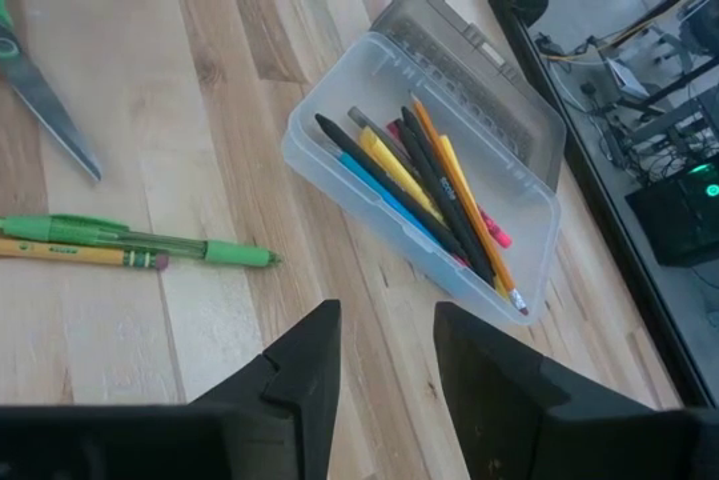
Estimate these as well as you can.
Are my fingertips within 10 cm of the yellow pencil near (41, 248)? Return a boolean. False
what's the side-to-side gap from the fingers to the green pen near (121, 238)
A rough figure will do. Left by 12 cm.
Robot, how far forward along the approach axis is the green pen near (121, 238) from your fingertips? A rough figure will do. 10 cm.
